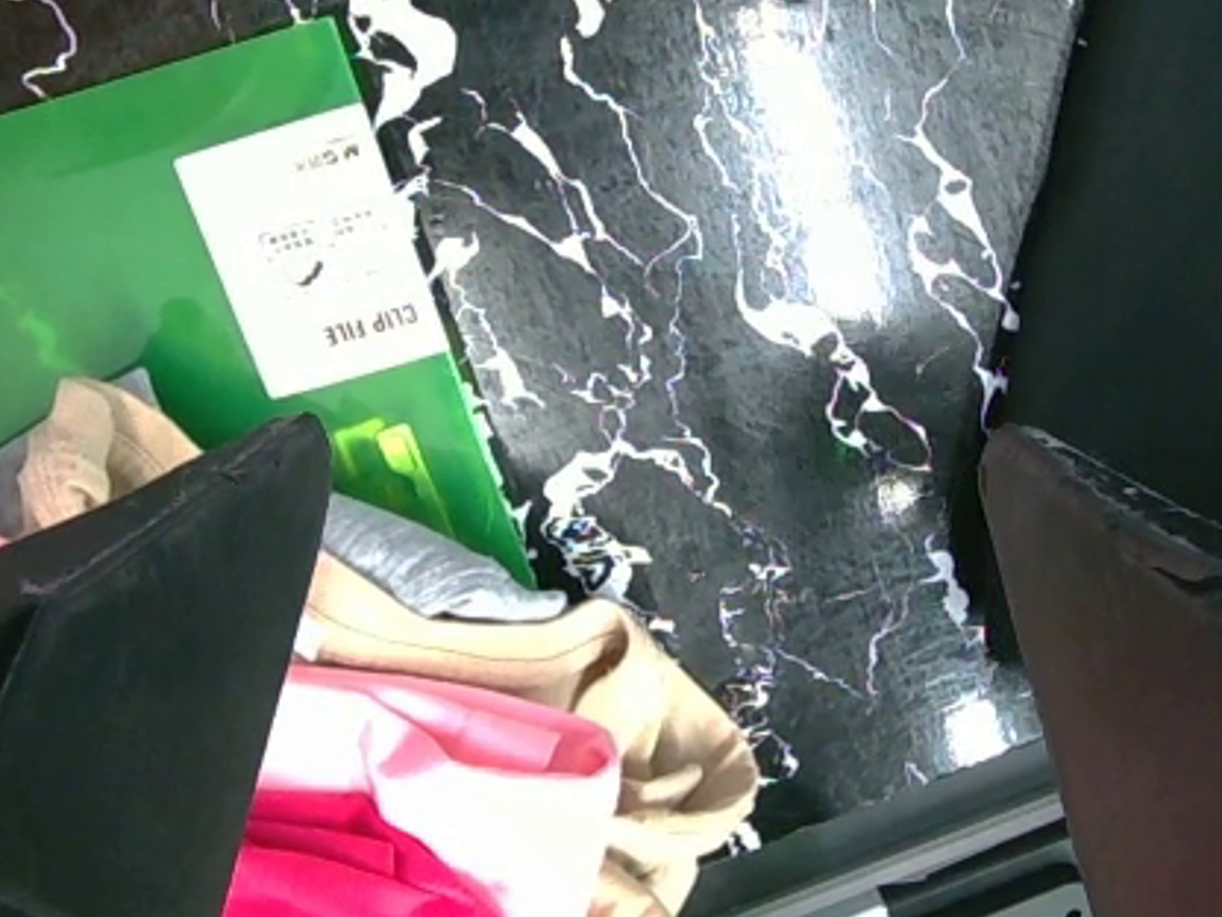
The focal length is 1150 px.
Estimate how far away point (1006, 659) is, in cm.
38.8
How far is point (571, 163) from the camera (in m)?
0.325
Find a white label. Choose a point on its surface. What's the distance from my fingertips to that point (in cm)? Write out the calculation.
Where the fingertips would meet: at (656, 456), depth ≈ 14.9 cm
White label: at (304, 221), depth ≈ 30.7 cm
Ahead = object depth - fingertip depth = 30.7 - 14.9 = 15.8 cm
Right of the fingertips ≈ -9.6 cm
Down from the fingertips ≈ -4.2 cm
Straight-line distance = √(ahead² + right² + down²) = √(15.8² + (-9.6)² + (-4.2)²) = 19.0 cm
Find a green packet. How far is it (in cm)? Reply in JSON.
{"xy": [192, 221], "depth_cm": 30.6}
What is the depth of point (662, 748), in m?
0.355
